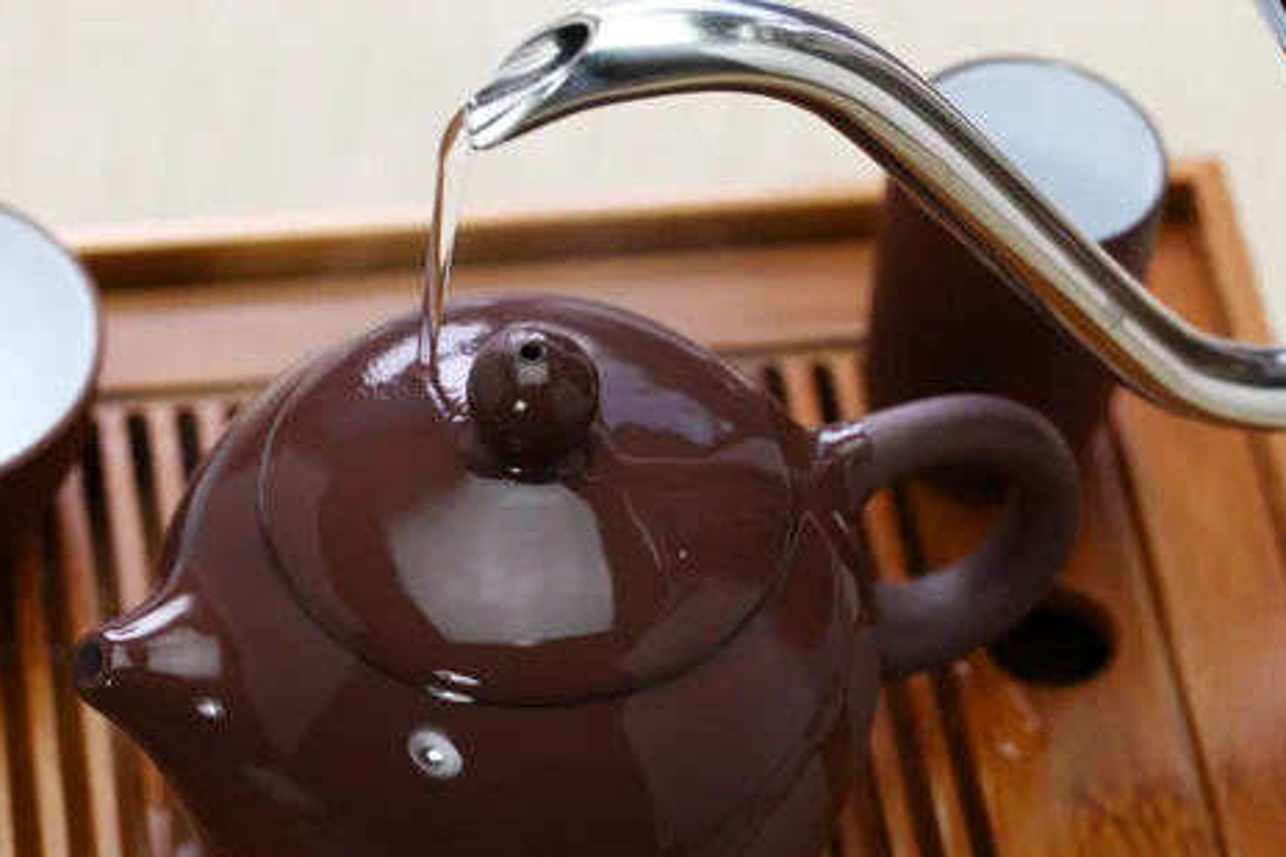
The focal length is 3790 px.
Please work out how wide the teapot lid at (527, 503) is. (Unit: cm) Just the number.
7.8
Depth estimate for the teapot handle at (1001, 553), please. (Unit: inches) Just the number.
24.0
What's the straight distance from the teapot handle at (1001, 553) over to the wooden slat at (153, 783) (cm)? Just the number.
14.4
